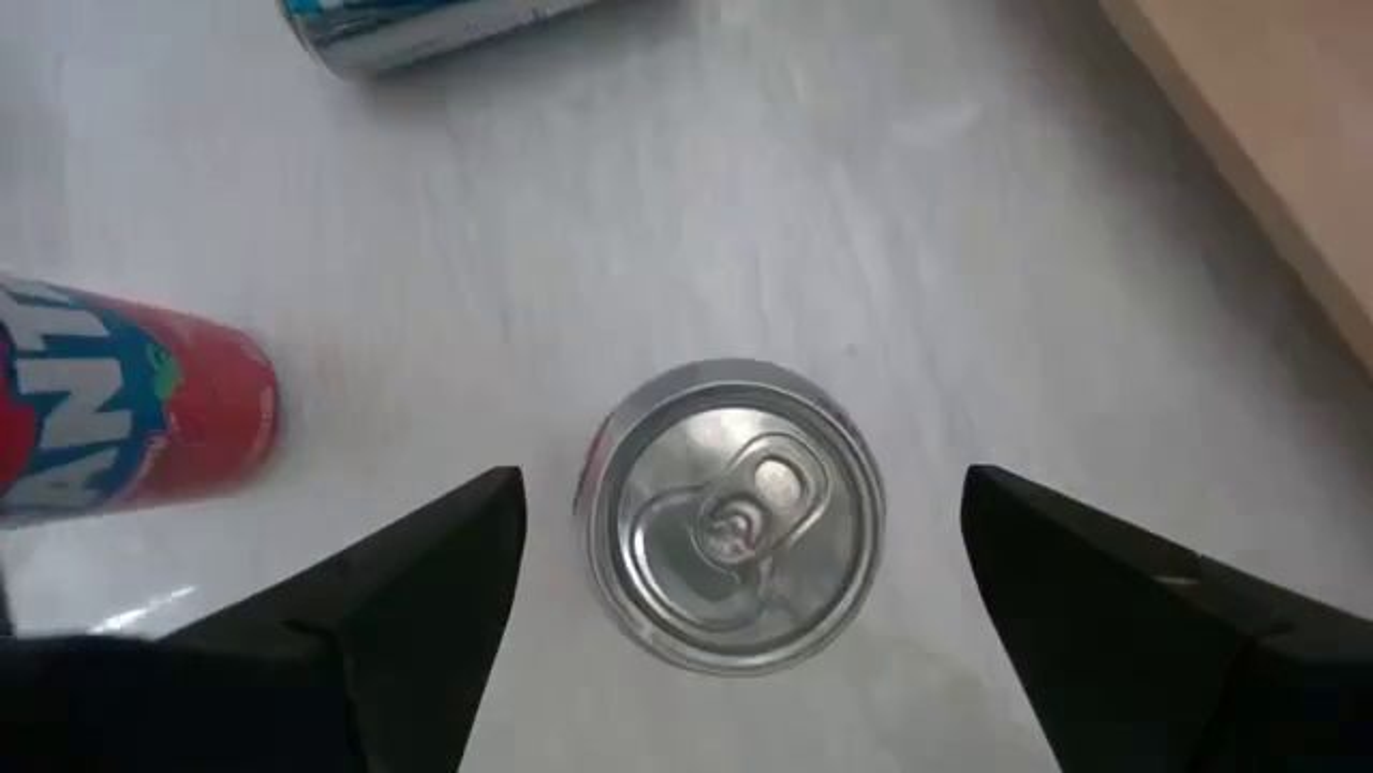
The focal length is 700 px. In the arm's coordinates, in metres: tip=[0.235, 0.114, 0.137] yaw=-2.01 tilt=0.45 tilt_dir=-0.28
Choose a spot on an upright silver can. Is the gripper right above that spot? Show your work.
Upright silver can: pixel (732, 522)
Spot straight below the gripper: (745, 494)
Offset right in the picture ≈ -0.003 m
Offset up in the picture ≈ -0.005 m
Picture right, in the arm's axes = (cos(yaw), sin(yaw)) = (cos(-2.01), sin(-2.01)) = (-0.425, -0.905)
Picture up, in the arm's axes = (-sin(yaw), cos(yaw)) = (0.905, -0.425)
Move = offset right · picture right + offset up · picture up = -0.003 · (-0.425, -0.905) + (-0.005) · (0.905, -0.425) = (-0.003, 0.005) m
New position = tip + move = (0.235, 0.114) + (-0.003, 0.005) = (0.232, 0.119) m
Distance to move = √((-0.003)² + 0.005²) = 0.006 m
Lined up (within 0.02 m)? 0.006 < 0.02, so yes
